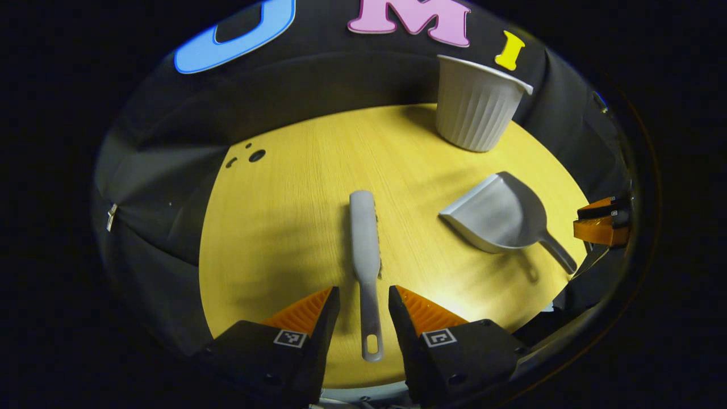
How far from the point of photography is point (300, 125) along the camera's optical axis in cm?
51.4

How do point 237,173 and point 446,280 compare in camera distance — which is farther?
point 237,173

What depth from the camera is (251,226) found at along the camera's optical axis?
340 mm

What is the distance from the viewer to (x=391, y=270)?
0.867 ft

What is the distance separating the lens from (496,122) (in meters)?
0.272

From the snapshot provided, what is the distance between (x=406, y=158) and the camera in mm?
395

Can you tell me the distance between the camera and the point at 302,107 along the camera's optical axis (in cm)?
41.7

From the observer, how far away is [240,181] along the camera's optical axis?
419 millimetres

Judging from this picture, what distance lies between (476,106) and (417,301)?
1.304 ft

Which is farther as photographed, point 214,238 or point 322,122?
point 322,122

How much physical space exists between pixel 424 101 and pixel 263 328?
2.297ft

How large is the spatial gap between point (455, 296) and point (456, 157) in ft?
1.146

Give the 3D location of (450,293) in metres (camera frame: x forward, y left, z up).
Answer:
(0.229, -0.135, -0.150)

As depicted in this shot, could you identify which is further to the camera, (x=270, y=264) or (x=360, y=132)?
(x=360, y=132)

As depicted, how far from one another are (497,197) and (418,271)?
239 millimetres

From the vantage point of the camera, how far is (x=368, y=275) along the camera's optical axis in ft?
0.650

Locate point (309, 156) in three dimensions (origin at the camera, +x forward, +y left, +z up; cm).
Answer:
(42.8, 13.4, 14.8)

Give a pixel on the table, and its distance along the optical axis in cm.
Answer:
[272, 227], 33.5 cm

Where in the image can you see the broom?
[364,244]
